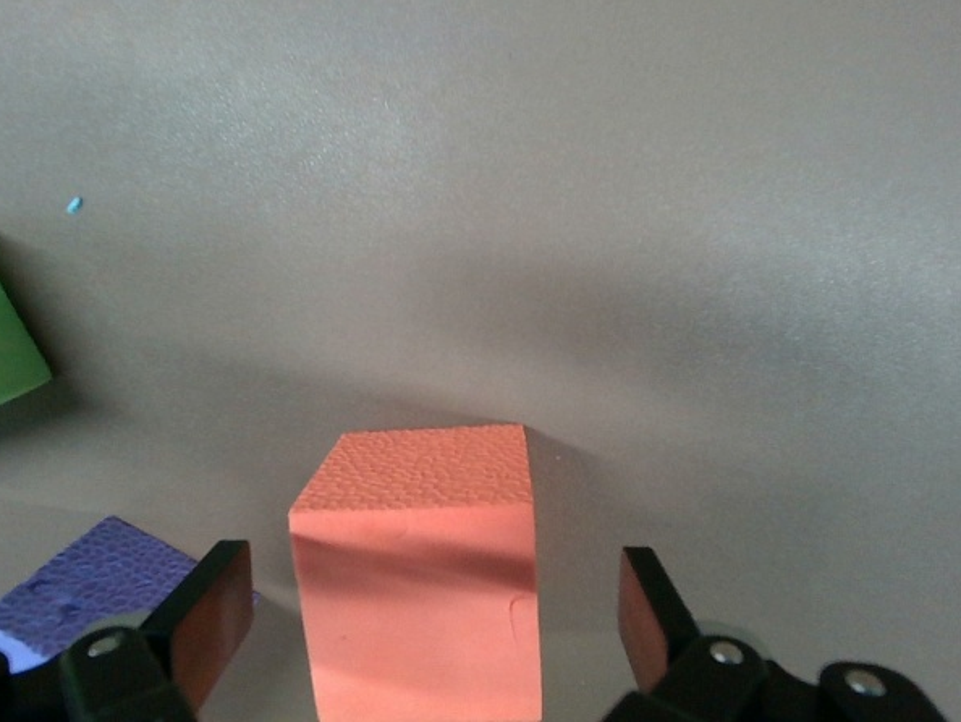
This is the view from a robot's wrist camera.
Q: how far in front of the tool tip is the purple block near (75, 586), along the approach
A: About 1.7 cm.
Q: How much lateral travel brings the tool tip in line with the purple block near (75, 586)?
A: It's 10.8 cm to the left.
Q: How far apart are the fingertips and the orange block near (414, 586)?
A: Looks like 1.8 cm.
